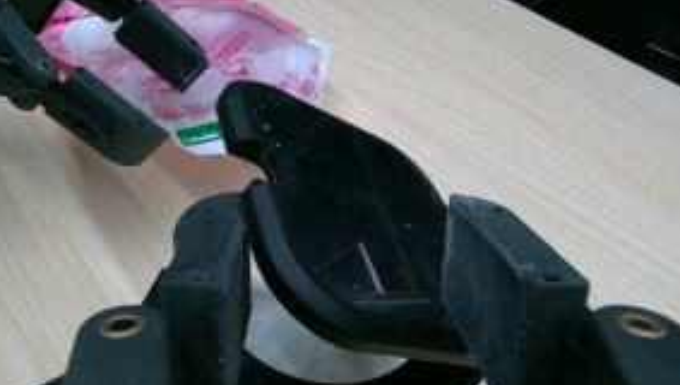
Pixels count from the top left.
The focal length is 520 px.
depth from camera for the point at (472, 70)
About 423 millimeters.

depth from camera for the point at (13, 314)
About 197 millimeters.

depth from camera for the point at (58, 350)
About 190 millimeters.

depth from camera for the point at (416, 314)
About 109 millimeters.

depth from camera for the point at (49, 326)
About 196 millimeters.

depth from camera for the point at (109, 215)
About 243 millimeters.

